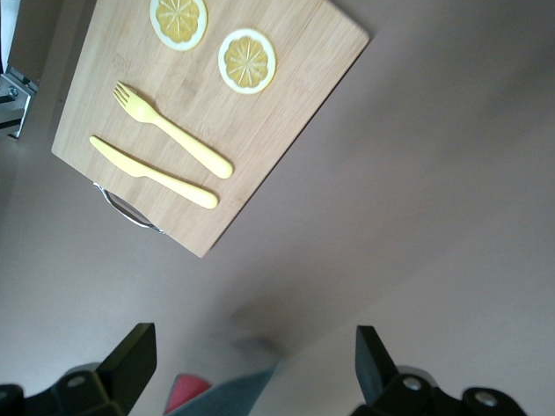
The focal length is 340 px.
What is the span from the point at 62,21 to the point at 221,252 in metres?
0.322

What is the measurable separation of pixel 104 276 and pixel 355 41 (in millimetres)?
489

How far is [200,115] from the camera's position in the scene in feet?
1.228

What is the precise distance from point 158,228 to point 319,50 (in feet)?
0.987

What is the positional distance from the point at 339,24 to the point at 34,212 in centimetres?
49.6

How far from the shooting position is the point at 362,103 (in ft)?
1.118

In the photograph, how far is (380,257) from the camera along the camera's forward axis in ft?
1.363

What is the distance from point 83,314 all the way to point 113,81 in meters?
0.423

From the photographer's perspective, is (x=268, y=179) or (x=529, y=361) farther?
(x=529, y=361)

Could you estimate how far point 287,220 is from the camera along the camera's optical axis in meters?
0.420

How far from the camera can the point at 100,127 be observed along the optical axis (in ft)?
1.343

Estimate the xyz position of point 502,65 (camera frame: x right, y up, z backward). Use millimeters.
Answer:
(202, 128, -300)

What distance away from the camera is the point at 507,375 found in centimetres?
45.3

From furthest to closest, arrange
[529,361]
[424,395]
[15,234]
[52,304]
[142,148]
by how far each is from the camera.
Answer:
[52,304] → [15,234] → [529,361] → [142,148] → [424,395]

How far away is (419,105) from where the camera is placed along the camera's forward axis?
33.0 centimetres

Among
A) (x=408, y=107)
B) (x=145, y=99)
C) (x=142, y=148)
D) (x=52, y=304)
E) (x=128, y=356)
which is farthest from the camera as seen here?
(x=52, y=304)

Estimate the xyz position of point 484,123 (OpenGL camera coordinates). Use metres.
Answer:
(0.200, 0.082, -0.325)

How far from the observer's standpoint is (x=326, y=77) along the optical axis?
330 millimetres

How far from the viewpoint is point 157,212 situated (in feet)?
1.473

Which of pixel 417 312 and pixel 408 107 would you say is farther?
pixel 417 312

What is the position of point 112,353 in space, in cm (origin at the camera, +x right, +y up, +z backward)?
(-5.9, -5.3, -12.2)

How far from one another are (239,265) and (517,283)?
341 millimetres
